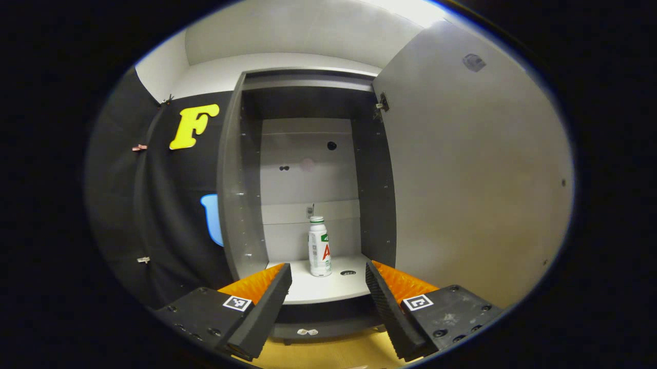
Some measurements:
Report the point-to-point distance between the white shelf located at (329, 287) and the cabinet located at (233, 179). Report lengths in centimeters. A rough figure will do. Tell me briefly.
roughly 36 cm
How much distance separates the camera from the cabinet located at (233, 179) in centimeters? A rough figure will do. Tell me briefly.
Somewhere near 30 cm.
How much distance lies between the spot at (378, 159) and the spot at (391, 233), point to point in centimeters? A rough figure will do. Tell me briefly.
Somewhere around 22 cm.
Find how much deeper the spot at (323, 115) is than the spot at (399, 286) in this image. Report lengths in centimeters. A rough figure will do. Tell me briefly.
46 cm farther.
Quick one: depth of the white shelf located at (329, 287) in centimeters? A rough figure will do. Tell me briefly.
Around 34 cm.
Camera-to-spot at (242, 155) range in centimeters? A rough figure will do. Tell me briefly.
Close to 35 cm.
